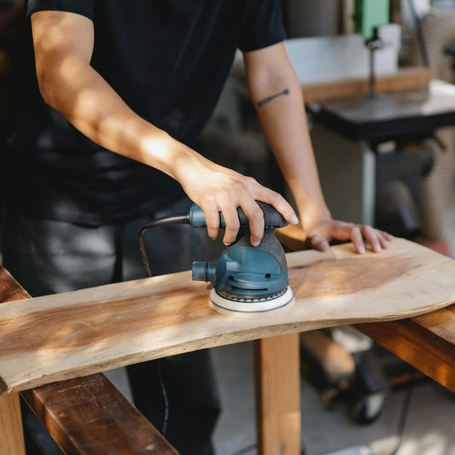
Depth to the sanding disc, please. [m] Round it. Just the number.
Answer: 1.6
